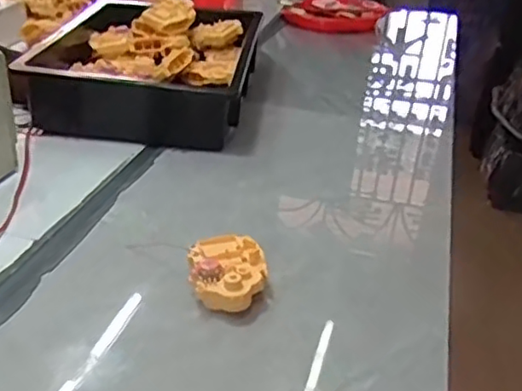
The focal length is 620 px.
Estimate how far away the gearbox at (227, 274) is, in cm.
60.0
